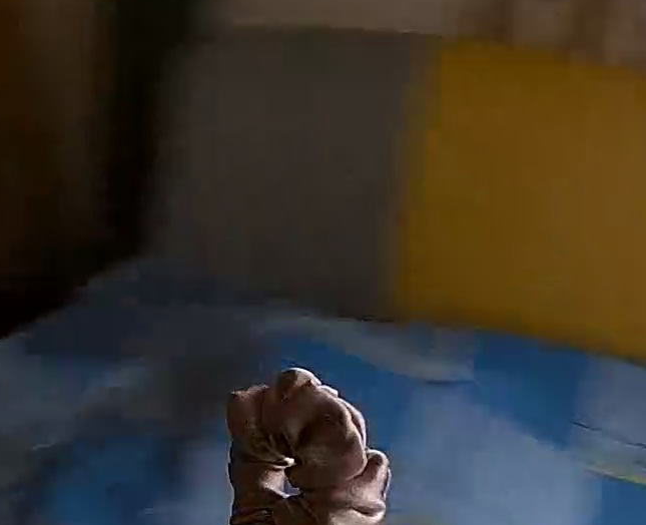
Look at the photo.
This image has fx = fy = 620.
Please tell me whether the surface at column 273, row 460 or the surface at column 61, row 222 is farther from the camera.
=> the surface at column 61, row 222
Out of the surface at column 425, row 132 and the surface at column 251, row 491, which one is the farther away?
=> the surface at column 425, row 132
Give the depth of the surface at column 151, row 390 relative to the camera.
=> approx. 60.2 cm
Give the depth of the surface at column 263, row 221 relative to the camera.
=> approx. 83.9 cm
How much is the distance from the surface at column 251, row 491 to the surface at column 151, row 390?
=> approx. 52.7 cm
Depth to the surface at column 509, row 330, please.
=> approx. 73.5 cm
